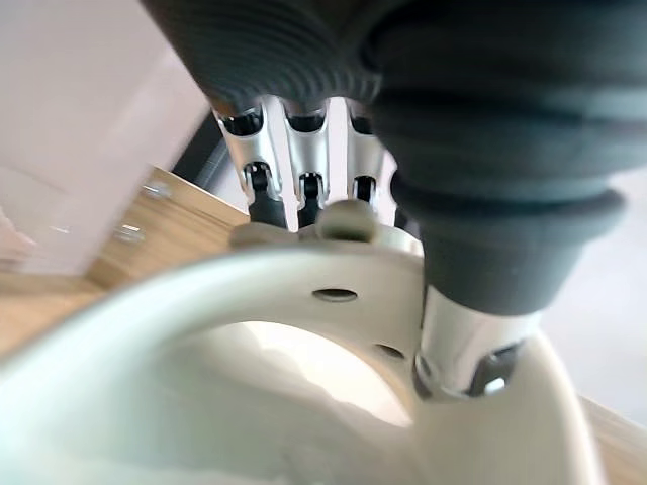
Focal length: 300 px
what's the real distance the surface at column 599, row 36 to the surface at column 410, row 282
I need it in centimetres. No need to be exact. Digits only.

6

Do you think the surface at column 541, row 369 or the surface at column 257, row 158 is closer to the camera?

surface at column 541, row 369

Find the distance between the surface at column 465, row 386 and the camera. I need it in centimetres. No need to be exact. Digits only.

9

What's the distance from my viewpoint to the surface at column 410, row 282, in centimetres? No need to be exact. Digits only.

9

From where this photo was taken, how far away is the surface at column 599, row 36, in centimetres? No need to be exact. Digits only.

4

